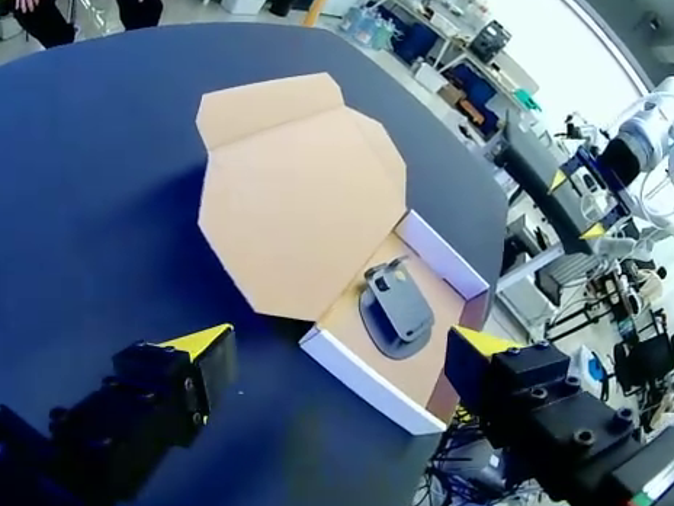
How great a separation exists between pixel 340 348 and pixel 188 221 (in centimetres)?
16.1

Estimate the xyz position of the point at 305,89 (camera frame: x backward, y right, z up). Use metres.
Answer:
(-0.253, -0.030, 0.150)

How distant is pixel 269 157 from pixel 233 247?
0.079 meters

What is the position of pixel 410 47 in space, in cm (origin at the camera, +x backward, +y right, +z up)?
(-359.5, 105.7, 292.6)

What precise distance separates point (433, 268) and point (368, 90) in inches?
16.04

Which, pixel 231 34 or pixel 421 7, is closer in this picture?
pixel 231 34

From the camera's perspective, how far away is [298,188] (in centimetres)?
22.8

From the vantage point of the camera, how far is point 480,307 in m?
0.335

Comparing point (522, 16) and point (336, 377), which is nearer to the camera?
point (336, 377)

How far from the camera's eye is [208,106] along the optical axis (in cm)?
17.5

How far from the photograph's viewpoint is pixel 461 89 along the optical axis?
143.13 inches

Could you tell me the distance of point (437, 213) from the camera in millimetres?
445

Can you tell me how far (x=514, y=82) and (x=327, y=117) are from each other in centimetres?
468.4

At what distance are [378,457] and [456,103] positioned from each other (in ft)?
14.452

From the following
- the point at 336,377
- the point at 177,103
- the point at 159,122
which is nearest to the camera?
the point at 336,377

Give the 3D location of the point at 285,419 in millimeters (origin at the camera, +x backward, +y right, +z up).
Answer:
(-201, -38, -124)

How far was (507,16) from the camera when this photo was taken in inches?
116.66

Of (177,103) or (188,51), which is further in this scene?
(188,51)

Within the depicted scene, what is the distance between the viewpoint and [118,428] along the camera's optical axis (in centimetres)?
4.5

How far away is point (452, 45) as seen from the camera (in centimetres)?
338.1

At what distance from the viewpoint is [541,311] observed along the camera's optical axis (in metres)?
1.597

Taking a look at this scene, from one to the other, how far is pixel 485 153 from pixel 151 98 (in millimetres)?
2191

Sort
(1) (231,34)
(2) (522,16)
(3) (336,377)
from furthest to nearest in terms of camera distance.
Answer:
1. (2) (522,16)
2. (1) (231,34)
3. (3) (336,377)
